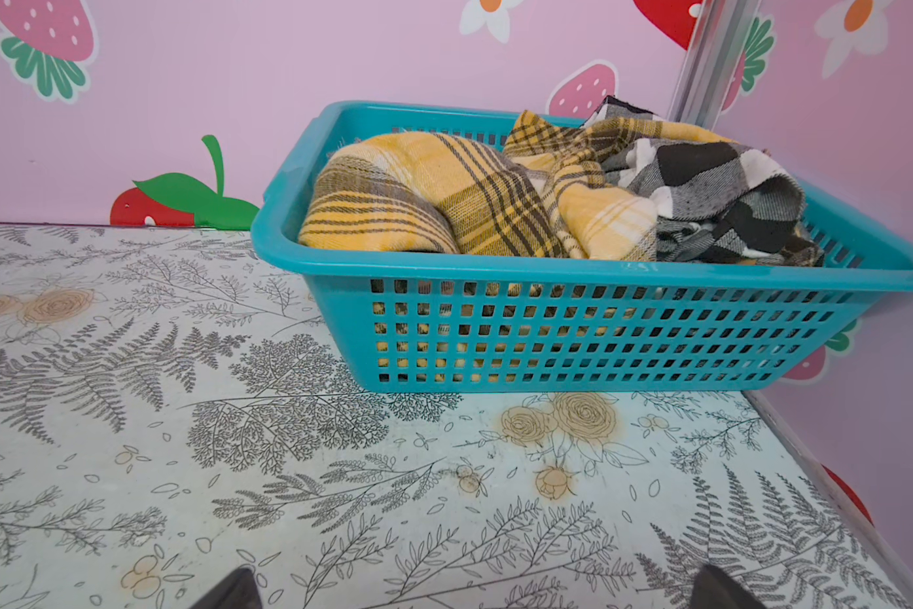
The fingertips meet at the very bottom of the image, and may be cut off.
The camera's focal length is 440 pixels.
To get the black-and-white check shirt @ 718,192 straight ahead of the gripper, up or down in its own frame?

up

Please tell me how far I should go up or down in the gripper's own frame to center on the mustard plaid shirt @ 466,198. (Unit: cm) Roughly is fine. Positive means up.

4

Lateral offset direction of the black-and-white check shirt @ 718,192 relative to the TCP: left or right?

right

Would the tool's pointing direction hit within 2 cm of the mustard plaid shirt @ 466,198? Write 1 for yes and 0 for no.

0

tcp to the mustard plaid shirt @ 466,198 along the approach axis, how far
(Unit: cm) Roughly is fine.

20

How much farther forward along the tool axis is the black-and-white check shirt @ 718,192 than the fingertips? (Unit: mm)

192

